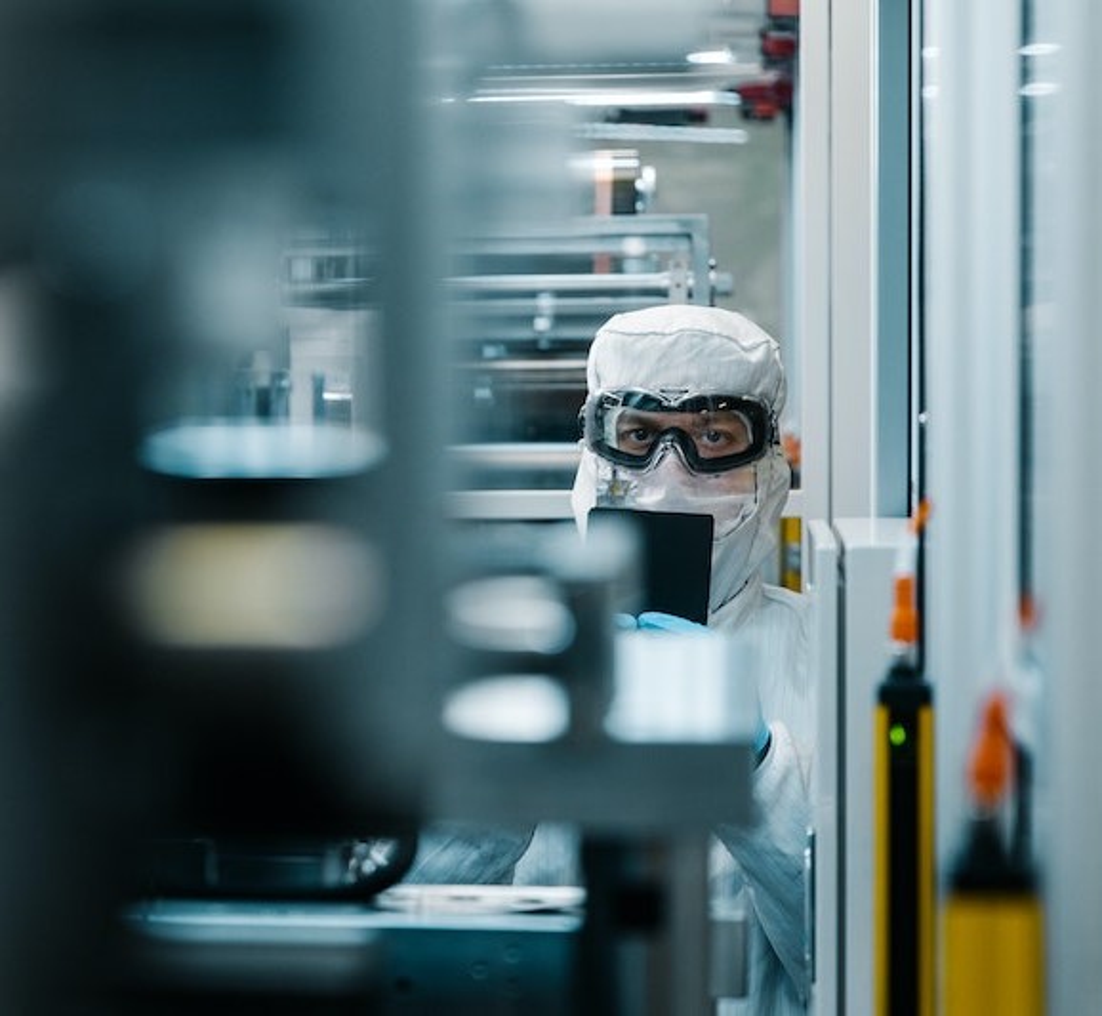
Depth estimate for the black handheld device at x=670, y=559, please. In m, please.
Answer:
That's 2.314 m.
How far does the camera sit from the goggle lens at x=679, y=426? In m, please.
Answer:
Around 2.446 m.
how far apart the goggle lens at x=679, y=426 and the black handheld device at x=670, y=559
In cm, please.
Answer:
Approximately 18.7 cm.
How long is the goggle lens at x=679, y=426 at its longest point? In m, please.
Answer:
0.186 m, roughly.
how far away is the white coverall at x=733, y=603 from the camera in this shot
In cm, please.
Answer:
248.8 cm.
